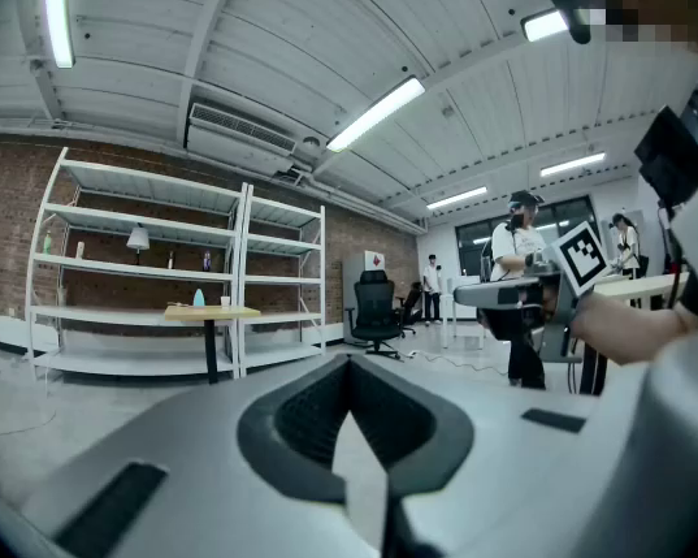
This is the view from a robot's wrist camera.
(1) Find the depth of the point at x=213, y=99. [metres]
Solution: about 1.336 metres
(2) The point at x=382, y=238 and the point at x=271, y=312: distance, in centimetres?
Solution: about 298.6 centimetres
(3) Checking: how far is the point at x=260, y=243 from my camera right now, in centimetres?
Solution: about 215.2 centimetres
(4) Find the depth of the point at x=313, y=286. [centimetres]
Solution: about 306.6 centimetres
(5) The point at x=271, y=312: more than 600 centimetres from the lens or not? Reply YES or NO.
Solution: NO
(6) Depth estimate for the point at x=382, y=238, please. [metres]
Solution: about 4.407 metres
